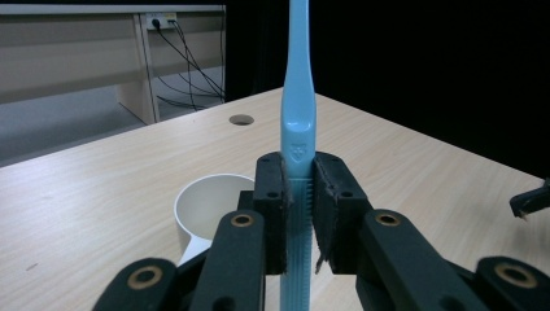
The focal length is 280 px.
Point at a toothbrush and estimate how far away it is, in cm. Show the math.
Pixel: (298, 106)
Edges: (283, 155), (314, 155)
Size in pixels = 314 − 283 = 31 px
Real size ≈ 1.0 cm
Depth = focal length × real size ÷ size in pixels = 280 × 1.0 ÷ 31 = 9.0 cm
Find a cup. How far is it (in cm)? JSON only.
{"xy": [206, 198], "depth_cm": 24.5}
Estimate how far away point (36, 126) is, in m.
1.705
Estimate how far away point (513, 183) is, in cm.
45.7
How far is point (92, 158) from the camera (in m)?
0.406
